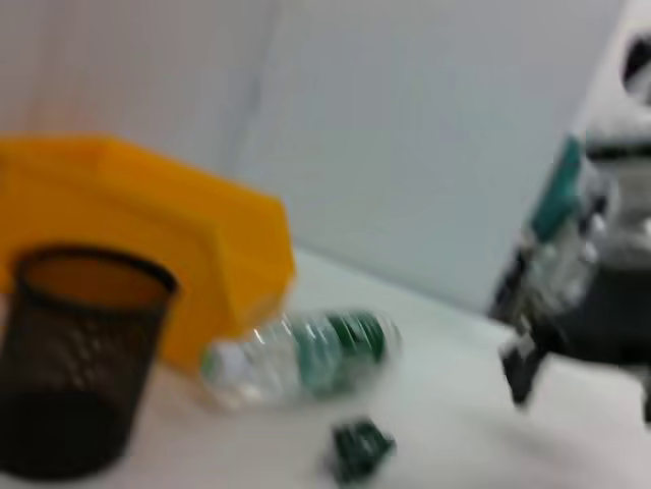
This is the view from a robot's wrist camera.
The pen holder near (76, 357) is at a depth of 32.4 centimetres.
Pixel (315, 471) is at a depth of 42.9 centimetres.
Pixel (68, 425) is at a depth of 33.8 centimetres.
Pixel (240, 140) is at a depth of 87.6 centimetres.
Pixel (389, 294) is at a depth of 88.9 centimetres.
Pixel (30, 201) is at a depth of 47.4 centimetres.
